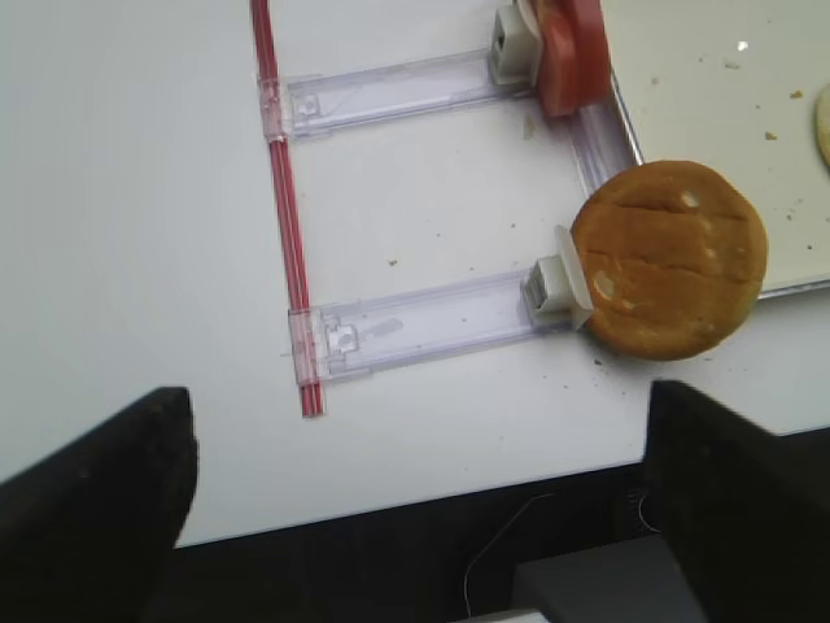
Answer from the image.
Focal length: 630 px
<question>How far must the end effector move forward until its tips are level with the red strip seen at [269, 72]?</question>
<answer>29 centimeters</answer>
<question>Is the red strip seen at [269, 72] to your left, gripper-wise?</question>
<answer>yes</answer>
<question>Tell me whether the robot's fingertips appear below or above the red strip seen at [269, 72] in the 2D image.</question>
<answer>below</answer>
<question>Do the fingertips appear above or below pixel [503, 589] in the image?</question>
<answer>above</answer>
